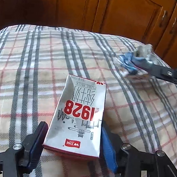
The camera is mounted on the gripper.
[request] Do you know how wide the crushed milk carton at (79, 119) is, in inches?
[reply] 1.7 inches
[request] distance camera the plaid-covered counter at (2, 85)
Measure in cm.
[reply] 15.1 centimeters
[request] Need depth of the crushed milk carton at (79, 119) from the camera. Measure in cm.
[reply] 11.0 centimeters
